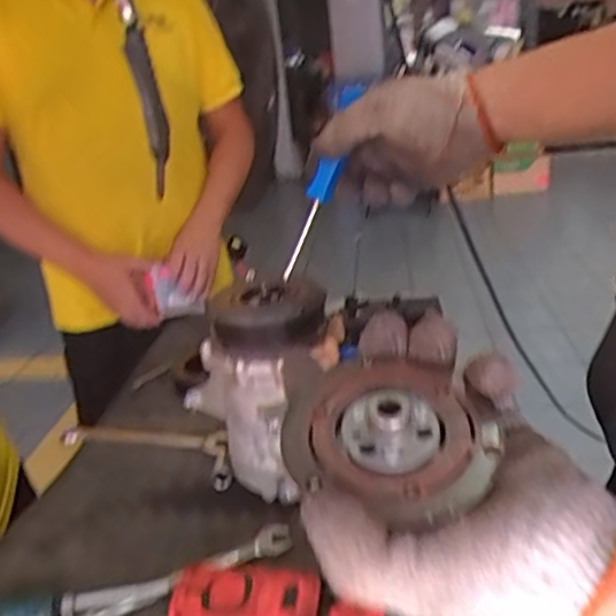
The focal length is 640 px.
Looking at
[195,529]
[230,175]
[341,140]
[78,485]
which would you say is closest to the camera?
[341,140]

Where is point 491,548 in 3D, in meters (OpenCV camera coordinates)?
(0.071, 0.093, 0.249)

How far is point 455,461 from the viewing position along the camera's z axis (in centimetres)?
28.8

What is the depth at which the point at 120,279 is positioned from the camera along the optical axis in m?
1.074

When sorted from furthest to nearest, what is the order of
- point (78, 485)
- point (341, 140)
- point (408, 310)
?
point (408, 310) → point (78, 485) → point (341, 140)

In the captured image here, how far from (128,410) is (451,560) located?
657 mm

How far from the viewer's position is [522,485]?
27.7 centimetres

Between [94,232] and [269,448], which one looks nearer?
[269,448]

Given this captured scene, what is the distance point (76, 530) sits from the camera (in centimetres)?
61.5

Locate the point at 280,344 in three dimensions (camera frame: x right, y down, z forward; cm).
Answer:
(-2.4, 3.2, 57.7)

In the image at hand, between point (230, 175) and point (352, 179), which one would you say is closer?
point (352, 179)

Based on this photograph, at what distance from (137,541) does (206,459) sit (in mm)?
137

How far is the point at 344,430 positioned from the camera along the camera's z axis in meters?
0.307

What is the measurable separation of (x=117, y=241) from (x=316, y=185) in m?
0.594

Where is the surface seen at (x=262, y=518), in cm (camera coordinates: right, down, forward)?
(-4.4, 20.4, 62.4)

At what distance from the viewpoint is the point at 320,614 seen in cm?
47.3

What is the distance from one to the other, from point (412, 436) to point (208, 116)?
105.9 cm

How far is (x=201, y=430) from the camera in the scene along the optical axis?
2.489 ft

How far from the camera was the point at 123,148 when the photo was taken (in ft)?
3.551

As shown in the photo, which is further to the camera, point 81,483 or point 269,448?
point 81,483

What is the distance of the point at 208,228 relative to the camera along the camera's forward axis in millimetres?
1152

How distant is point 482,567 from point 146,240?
3.192 feet

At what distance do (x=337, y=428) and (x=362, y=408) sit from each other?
16 mm
